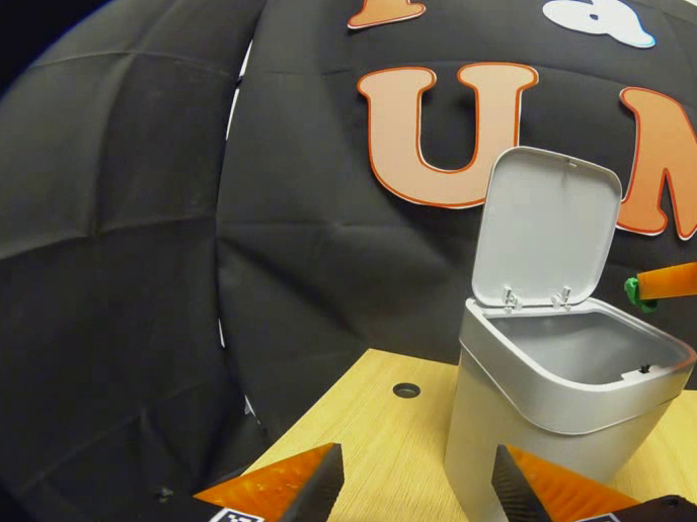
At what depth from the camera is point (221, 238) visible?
700mm

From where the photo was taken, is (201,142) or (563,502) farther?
(201,142)

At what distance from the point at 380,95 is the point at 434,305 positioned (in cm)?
51.4

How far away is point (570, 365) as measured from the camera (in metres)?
0.388

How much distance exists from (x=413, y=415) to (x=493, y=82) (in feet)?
2.340

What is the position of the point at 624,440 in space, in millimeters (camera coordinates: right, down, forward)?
(254, 189, 175)

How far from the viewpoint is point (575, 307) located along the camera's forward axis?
36.0 cm

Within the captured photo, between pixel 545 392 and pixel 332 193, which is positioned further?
pixel 332 193

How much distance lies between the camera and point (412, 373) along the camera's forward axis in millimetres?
694

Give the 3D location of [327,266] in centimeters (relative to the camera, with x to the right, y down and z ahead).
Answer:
(-4.6, 1.3, 71.2)

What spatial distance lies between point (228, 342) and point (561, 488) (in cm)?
84.1

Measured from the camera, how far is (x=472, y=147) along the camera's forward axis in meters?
0.515

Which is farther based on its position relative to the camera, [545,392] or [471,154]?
[471,154]

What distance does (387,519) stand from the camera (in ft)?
0.980

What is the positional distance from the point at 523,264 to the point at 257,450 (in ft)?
3.145

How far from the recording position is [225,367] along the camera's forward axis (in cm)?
75.9

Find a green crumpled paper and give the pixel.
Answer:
(631,293)

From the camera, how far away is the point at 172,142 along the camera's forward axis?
21.07 inches

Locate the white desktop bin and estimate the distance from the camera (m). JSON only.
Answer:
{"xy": [568, 405], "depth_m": 0.168}
